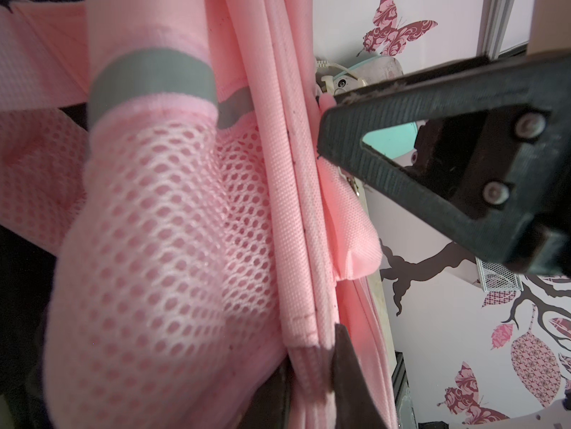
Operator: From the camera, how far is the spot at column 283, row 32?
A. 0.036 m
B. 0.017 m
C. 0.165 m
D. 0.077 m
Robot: D
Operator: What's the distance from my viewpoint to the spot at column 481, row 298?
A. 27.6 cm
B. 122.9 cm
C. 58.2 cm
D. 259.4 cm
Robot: C
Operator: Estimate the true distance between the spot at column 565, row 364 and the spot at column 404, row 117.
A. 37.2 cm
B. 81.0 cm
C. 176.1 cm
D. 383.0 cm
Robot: B
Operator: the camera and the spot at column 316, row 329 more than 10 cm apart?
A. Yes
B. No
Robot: B
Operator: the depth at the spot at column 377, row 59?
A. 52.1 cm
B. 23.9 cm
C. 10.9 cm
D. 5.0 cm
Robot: A
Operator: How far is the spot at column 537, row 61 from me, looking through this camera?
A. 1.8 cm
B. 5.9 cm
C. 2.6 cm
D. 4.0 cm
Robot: B
